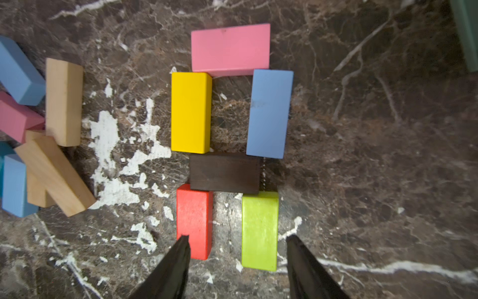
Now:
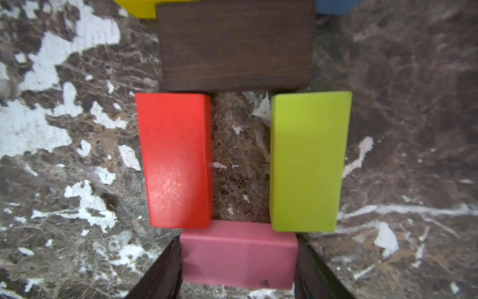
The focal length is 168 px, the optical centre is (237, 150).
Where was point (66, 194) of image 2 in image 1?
[132, 229]
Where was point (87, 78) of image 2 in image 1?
[152, 171]
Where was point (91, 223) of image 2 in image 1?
[142, 247]
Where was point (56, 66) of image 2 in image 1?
[138, 165]
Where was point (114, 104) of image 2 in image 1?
[164, 185]
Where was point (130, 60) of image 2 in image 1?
[174, 165]
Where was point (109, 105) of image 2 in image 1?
[161, 185]
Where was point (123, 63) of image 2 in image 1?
[171, 166]
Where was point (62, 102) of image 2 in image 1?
[138, 181]
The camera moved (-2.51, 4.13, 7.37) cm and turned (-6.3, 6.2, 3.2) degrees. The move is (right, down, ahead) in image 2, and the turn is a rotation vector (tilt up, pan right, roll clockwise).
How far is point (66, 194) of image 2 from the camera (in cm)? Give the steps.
In image 1: (132, 229)
Lens distortion: small, but non-square pixels can throw off triangulation
Depth by eye ≈ 10.1 cm
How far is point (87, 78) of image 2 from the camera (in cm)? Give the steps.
In image 1: (152, 171)
Lens distortion: small
Corrected for the turn = (152, 171) rotated by (6.3, -6.2, -3.2) degrees = (130, 159)
Shift in y = 159 − 78 = 81 px
Pixels from centre = 159 − 150 = 9 px
Depth = (focal length × move down − pixels from centre × move ahead) / shift = (168 × 4.13 − 9 × 7.37) / 81 = (693.84 − 66.33) / 81 = 627.51 / 81 = 7.7 cm
